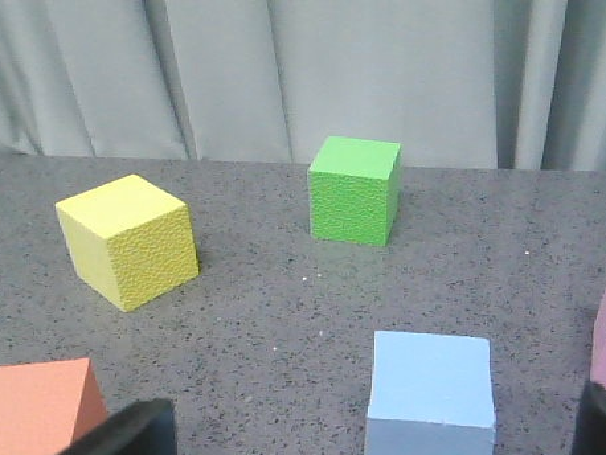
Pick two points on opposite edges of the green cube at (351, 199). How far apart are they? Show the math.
Actual span ≈ 8.2 cm
Endpoints: (347, 241), (358, 139)
Apparent span = √((358 − 347)² + (241 − 139)²) = 103 px
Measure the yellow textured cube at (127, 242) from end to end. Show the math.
Actual span ≈ 8.7 cm
Endpoints: (74, 263), (189, 219)
Apparent span = √((189 − 74)² + (263 − 219)²) = 123 px
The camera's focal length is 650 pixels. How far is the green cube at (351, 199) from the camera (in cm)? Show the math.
Depth = focal length × actual span / apparent span = 650 × 8.2 / 103 = 51.7 cm
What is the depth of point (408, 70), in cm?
56.7
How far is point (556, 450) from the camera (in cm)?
35.6
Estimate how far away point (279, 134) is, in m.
0.60
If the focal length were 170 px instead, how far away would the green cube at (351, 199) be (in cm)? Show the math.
Depth = focal length × actual span / apparent span = 170 × 8.2 / 103 = 13.5 cm
